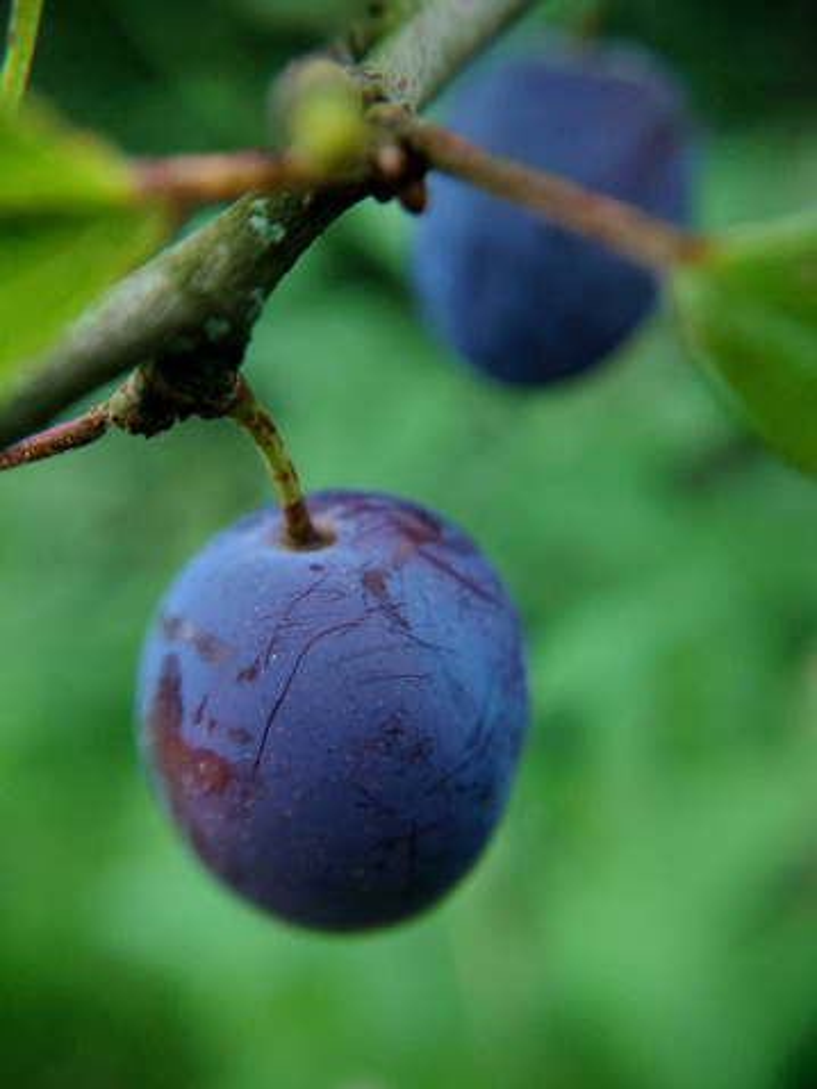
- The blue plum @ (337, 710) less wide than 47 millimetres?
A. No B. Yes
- B
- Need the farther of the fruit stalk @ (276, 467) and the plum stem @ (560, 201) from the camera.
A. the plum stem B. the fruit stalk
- B
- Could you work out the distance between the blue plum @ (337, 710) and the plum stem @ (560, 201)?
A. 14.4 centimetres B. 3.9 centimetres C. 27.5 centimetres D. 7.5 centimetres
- B
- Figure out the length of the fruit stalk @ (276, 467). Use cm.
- 1.2 centimetres.
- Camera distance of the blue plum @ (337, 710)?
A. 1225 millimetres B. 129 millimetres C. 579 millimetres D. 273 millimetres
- B
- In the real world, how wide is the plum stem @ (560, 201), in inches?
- 0.1 inches.
